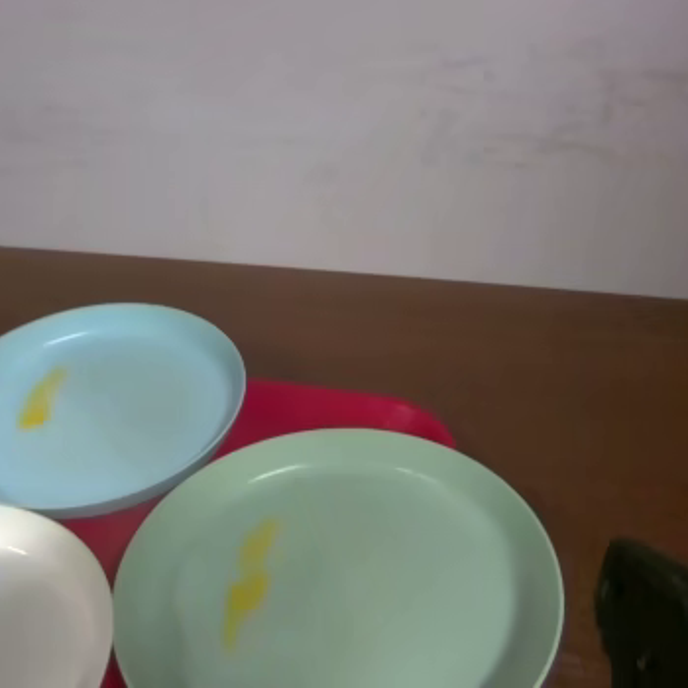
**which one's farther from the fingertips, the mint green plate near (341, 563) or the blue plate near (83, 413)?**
blue plate

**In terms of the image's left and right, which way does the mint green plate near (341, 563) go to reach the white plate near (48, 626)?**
left

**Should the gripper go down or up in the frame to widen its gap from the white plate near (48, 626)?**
up

